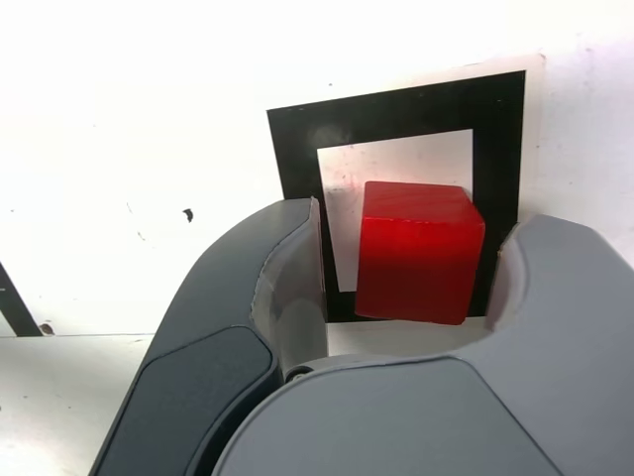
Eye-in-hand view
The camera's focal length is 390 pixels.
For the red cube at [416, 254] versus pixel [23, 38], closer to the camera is the red cube at [416, 254].
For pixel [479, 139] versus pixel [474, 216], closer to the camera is pixel [474, 216].
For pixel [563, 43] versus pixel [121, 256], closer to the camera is pixel [563, 43].
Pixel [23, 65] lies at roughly 17 cm from the camera.
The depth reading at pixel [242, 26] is 15 cm.
